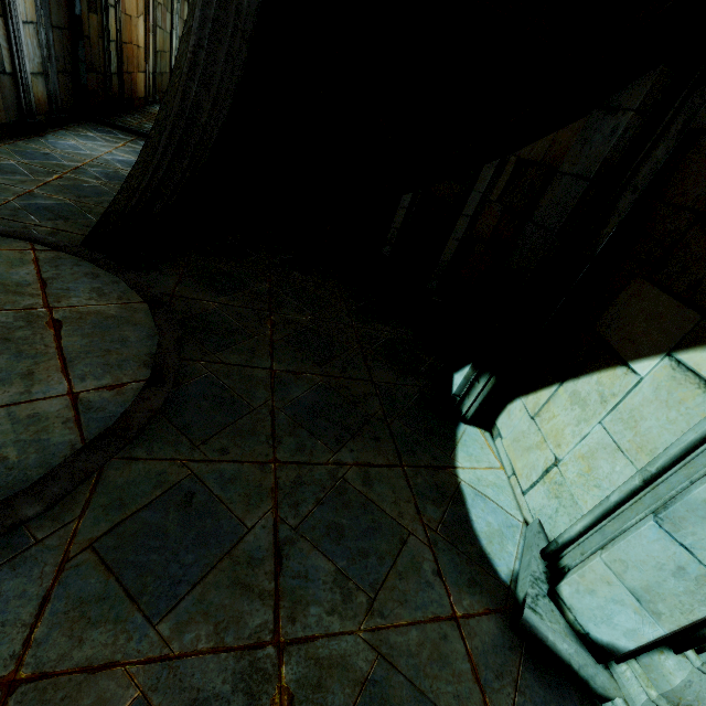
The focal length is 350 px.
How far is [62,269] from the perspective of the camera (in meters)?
3.20

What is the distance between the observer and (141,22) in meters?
10.2

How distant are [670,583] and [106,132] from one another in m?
10.3

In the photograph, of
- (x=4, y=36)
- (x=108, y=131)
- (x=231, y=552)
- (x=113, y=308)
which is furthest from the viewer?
(x=108, y=131)

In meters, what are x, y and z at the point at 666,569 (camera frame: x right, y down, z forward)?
(1.36, 0.94, 1.53)

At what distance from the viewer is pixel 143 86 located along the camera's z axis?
11203mm

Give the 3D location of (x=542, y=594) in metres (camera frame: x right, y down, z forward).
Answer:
(1.07, 1.36, 1.99)

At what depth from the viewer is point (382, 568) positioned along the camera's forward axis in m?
1.96

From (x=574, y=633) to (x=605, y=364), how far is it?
1531 mm

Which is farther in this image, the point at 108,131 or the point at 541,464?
the point at 108,131

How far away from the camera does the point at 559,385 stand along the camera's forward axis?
8.50 feet

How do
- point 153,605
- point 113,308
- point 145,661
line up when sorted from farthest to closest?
point 113,308
point 153,605
point 145,661

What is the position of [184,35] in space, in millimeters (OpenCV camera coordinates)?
(-1043, -1967, 2189)

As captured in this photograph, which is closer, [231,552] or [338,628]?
[338,628]

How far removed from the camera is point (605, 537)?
184 centimetres

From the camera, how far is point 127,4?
356 inches

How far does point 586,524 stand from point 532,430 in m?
0.86

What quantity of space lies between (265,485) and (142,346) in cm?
152

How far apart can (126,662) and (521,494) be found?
2512 millimetres

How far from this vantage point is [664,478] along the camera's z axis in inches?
64.5

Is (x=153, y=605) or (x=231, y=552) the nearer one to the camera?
(x=153, y=605)

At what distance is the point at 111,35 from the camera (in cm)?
838

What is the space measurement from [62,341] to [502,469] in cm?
351
